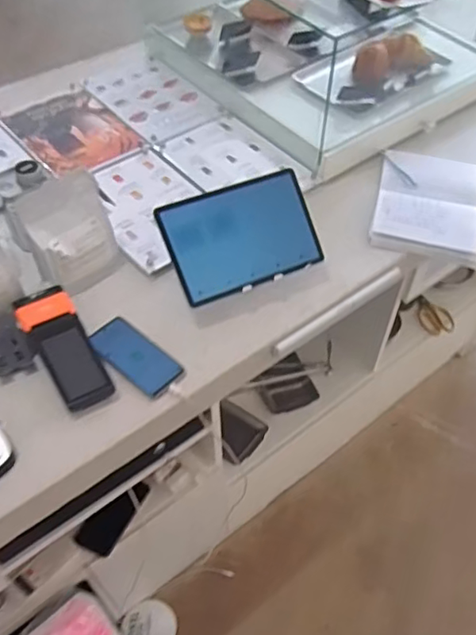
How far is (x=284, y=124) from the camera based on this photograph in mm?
1264

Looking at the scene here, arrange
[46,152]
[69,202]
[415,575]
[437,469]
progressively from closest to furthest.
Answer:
1. [69,202]
2. [46,152]
3. [415,575]
4. [437,469]

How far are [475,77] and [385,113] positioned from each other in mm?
278

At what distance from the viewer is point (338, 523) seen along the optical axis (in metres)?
1.53

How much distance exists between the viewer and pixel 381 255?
3.463 feet

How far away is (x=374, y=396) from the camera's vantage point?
169.9 cm

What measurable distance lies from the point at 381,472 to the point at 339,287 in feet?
2.81

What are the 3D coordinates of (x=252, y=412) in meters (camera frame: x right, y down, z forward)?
(0.037, 0.238, 1.380)

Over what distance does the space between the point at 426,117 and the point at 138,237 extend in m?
0.69

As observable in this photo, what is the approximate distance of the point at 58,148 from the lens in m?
1.24

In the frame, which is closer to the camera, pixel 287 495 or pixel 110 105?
pixel 110 105

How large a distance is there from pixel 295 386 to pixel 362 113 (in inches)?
25.36

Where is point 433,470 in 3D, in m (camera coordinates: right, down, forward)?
(0.596, 0.464, 1.634)

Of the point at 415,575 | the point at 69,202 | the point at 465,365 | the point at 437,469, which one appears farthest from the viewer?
the point at 465,365

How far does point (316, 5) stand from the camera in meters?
1.50

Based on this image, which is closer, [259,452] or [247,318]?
[247,318]

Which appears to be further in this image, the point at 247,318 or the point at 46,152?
the point at 46,152

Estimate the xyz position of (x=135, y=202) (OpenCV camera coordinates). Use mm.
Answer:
(-193, -213, 1124)

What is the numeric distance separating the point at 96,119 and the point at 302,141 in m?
0.44

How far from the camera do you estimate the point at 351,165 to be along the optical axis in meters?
1.21

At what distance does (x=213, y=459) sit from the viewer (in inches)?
44.54

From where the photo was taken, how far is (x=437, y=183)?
3.829 ft

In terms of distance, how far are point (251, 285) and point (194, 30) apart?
76.5 cm
